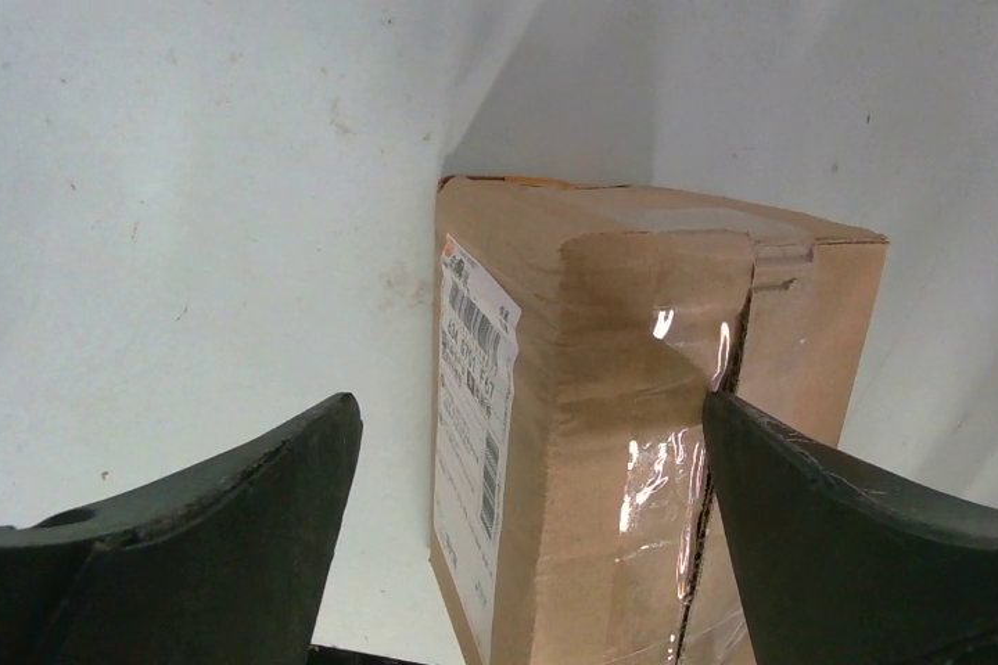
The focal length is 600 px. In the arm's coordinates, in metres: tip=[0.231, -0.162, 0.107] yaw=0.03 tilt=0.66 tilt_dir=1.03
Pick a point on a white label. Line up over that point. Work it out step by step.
White label: pixel (477, 311)
Where the gripper would land: (530, 404)
Offset right in the picture ≈ -0.003 m
Offset up in the picture ≈ 0.017 m
Picture right, in the arm's axes = (cos(yaw), sin(yaw)) = (cos(0.03), sin(0.03)) = (1.000, 0.030)
Picture up, in the arm's axes = (-sin(yaw), cos(yaw)) = (-0.030, 1.000)
Move = offset right × picture right + offset up × picture up = -0.003 × (1.000, 0.030) + 0.017 × (-0.030, 1.000) = (-0.004, 0.017) m
New position = tip + move = (0.231, -0.162) + (-0.004, 0.017) = (0.227, -0.145) m
Distance to move = √((-0.004)² + 0.017²) = 0.017 m
Lined up before the move (within 0.02 m)? 0.017 < 0.02, so yes
